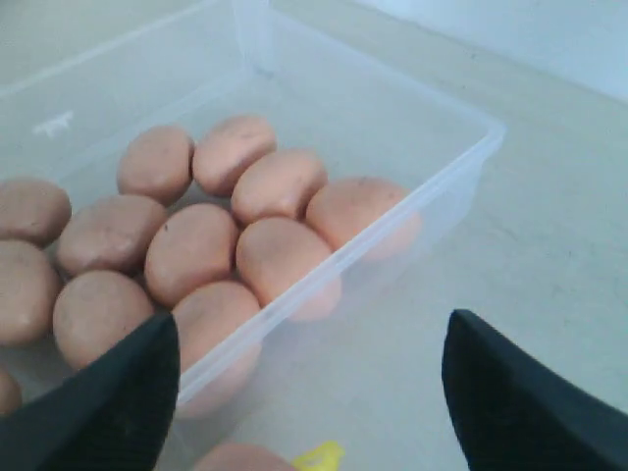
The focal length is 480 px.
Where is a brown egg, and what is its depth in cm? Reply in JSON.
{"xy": [242, 137], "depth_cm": 27.9}
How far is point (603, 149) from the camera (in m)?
0.310
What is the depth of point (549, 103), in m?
0.348
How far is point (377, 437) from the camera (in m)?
0.206
